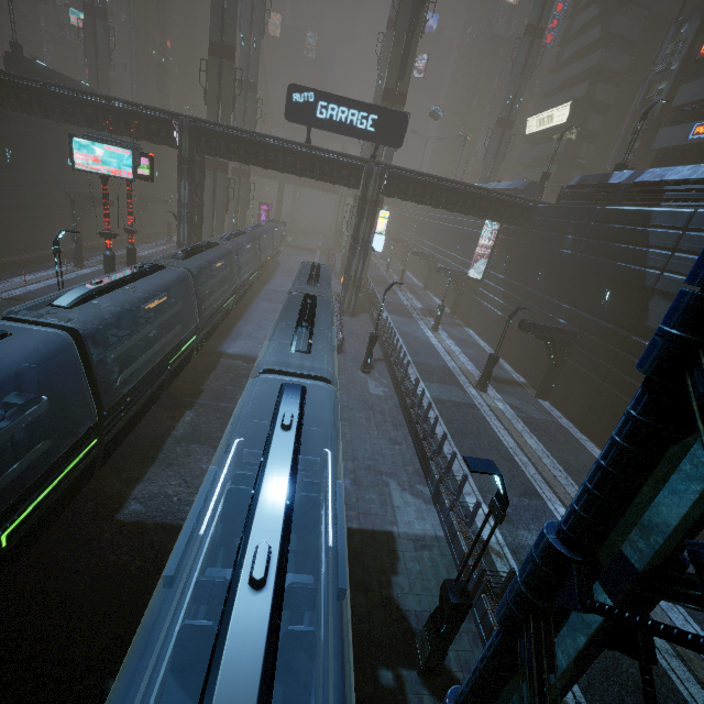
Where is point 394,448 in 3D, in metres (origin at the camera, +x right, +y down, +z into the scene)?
(1.81, 4.12, 15.07)

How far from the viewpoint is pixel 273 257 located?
4350cm

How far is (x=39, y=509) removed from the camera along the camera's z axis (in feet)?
27.0

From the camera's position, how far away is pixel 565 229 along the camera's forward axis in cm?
2381

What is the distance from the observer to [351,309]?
100.0 feet

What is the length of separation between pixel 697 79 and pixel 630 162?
709 cm

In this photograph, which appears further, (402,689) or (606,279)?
(606,279)

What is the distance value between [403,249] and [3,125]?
174 ft

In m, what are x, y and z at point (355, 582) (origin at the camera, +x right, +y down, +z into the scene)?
(0.10, 6.15, 9.39)

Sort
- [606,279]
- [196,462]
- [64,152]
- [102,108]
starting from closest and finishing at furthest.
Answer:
1. [196,462]
2. [606,279]
3. [102,108]
4. [64,152]

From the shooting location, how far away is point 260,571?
149 inches

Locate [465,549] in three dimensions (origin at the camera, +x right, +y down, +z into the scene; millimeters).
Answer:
(3292, 5710, 10180)

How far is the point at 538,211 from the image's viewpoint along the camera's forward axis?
1072 inches

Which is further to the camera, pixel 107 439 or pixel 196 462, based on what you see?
pixel 196 462

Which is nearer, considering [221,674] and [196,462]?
[221,674]

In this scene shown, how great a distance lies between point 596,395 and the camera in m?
19.2

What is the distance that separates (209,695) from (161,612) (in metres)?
7.78

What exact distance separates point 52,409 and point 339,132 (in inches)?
859

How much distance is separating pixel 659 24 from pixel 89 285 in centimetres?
6184

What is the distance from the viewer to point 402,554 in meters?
10.4

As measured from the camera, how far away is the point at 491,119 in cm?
7500

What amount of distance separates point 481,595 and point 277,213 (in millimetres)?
80392

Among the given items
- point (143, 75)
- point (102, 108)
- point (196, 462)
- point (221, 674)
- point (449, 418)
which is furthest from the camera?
point (143, 75)
